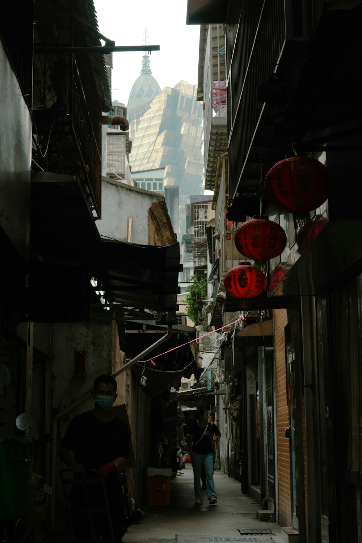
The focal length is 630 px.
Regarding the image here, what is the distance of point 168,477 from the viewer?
556 inches

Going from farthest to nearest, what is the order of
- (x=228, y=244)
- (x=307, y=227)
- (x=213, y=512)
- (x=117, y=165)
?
(x=117, y=165)
(x=228, y=244)
(x=213, y=512)
(x=307, y=227)

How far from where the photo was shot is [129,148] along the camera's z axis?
4056cm

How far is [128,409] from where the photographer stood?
12.9m

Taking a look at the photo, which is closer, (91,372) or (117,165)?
(91,372)

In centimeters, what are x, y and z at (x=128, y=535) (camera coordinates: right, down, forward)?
(-82, 413, 988)

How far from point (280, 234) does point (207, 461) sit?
8.41 meters

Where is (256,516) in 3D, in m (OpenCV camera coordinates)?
(1.46, 4.73, 12.19)

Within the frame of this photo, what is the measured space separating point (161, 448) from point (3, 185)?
1603 cm

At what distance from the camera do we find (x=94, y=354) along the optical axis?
11148 mm

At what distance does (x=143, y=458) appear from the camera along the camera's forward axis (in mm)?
16812

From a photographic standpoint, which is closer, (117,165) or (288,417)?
(288,417)

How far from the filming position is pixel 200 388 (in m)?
33.8

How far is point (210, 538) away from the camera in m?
9.64

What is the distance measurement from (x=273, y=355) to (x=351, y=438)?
240 inches

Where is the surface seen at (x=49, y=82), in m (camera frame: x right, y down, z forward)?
(-2.30, -3.31, 11.04)

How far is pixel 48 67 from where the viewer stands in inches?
416

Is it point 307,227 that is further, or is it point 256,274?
point 256,274

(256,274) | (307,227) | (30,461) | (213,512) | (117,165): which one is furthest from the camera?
(117,165)

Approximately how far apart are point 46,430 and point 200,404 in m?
27.6

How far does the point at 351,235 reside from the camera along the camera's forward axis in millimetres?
5781

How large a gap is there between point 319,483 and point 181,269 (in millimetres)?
3334

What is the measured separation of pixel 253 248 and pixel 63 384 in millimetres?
5297
